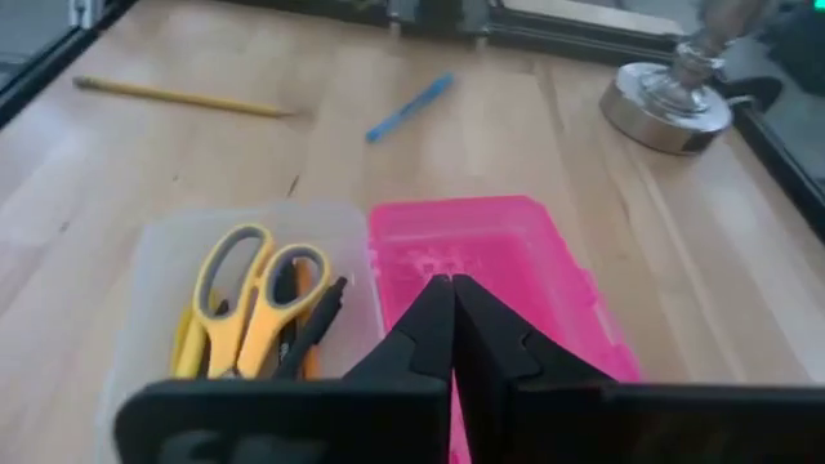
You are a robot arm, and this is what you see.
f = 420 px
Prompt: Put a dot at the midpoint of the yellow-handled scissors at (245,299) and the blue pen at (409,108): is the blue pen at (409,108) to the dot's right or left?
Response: Right

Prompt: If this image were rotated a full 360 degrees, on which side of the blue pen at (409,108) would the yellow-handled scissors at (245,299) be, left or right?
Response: Left

